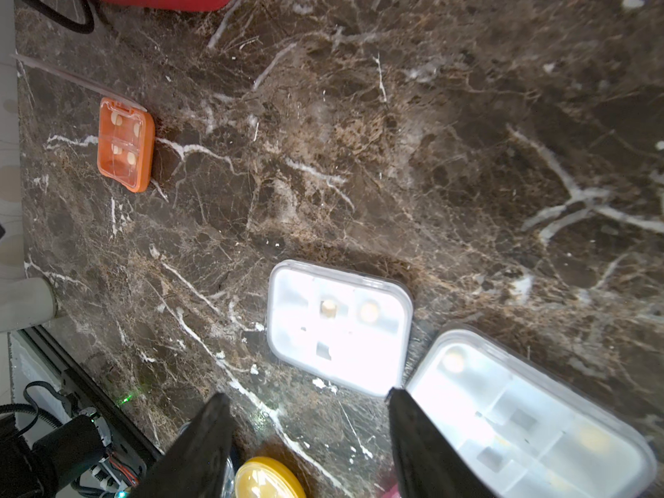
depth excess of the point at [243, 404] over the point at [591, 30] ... 4.8 inches
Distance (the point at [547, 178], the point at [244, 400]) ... 10.6 inches
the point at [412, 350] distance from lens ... 7.3 inches
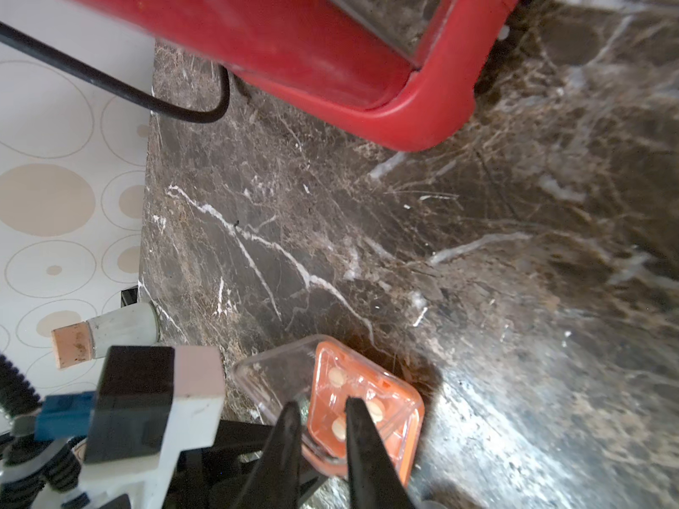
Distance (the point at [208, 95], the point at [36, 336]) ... 20.4 inches
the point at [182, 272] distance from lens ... 13.2 inches
